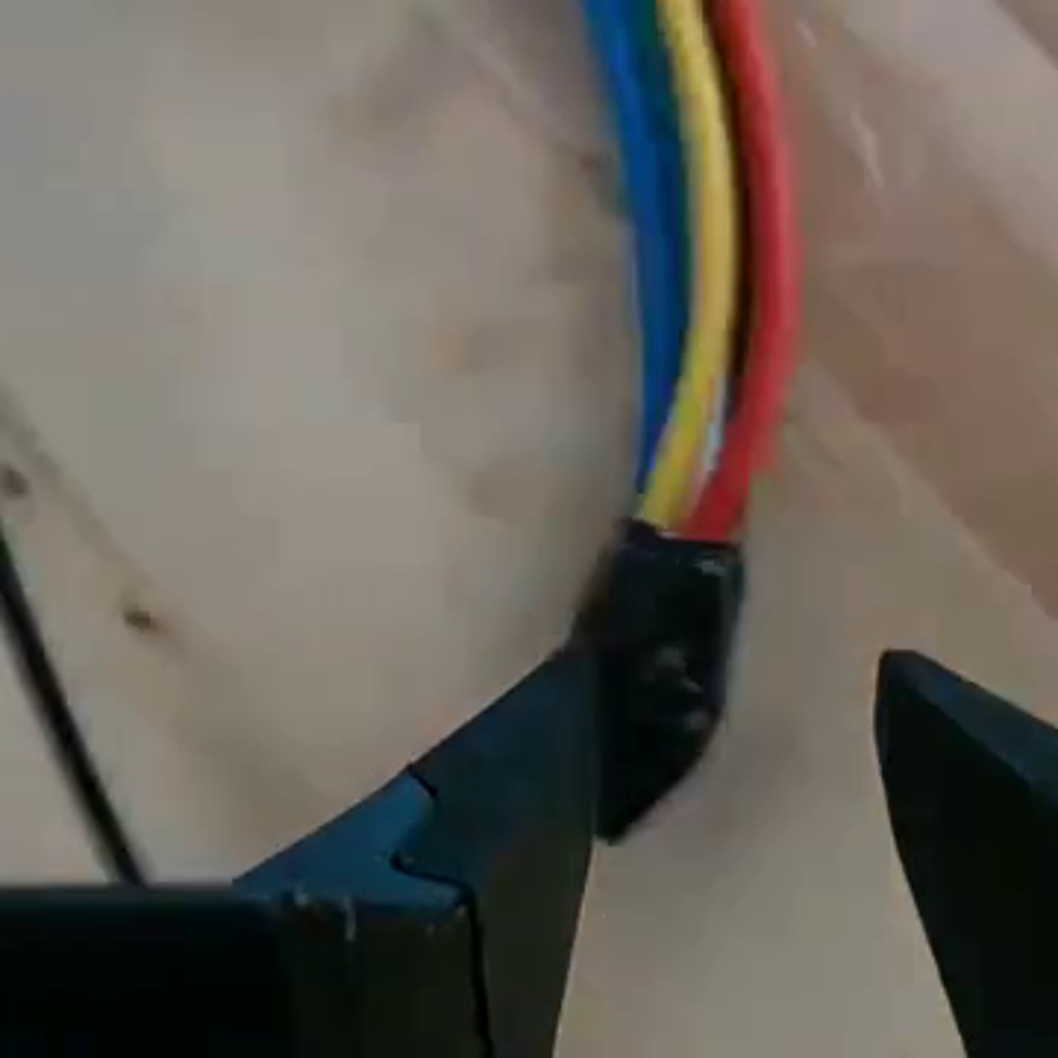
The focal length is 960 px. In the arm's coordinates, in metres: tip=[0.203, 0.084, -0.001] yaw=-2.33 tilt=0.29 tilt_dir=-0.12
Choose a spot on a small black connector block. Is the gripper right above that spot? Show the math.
Small black connector block: pixel (662, 662)
Where the gripper would land: (761, 659)
Gap right in the picture ≈ -0.011 m
Gap up in the picture ≈ 0.004 m
Picture right, in the arm's axes = (cos(yaw), sin(yaw)) = (cos(-2.33), sin(-2.33)) = (-0.688, -0.725)
Picture up, in the arm's axes = (-sin(yaw), cos(yaw)) = (0.725, -0.688)
Move = gap right × picture right + gap up × picture up = -0.011 × (-0.688, -0.725) + 0.004 × (0.725, -0.688) = (0.010, 0.005) m
New position = tip + move = (0.203, 0.084) + (0.010, 0.005) = (0.213, 0.089) m
Length of the move = √(0.010² + 0.005²) = 0.011 m
Lined up (within 0.02 m)? 0.011 < 0.02, so yes
